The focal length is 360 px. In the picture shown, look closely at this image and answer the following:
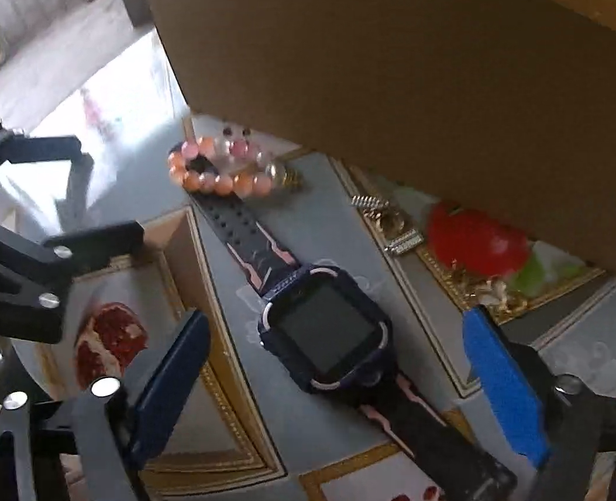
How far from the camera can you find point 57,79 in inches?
43.70

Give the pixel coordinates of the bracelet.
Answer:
(222, 167)

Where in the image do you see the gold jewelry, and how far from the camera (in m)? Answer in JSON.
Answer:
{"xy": [392, 222], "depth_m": 0.161}

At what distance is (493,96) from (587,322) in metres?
0.114

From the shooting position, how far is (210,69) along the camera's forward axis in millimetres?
162

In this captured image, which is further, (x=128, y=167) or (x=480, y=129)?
(x=128, y=167)

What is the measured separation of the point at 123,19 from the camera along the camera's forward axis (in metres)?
1.248

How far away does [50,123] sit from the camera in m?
0.233

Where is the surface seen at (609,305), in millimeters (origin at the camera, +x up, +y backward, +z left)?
(-31, -128, -145)

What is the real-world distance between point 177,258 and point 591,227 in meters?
0.188

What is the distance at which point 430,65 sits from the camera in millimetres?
100

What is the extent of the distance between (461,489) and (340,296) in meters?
0.089

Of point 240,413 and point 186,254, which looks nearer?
point 240,413

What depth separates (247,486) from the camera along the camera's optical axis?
11.8 cm

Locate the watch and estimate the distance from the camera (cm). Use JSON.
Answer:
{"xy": [324, 332], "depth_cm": 12.8}

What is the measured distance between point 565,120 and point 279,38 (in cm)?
10.8

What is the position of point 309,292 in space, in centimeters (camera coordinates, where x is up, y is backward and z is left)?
(-1.6, -13.5, 0.0)

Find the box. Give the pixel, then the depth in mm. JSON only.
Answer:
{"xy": [447, 80], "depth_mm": 101}

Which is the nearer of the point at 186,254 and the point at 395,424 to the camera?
the point at 395,424

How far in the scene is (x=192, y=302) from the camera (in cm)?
15.4

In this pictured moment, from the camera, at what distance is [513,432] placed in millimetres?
70
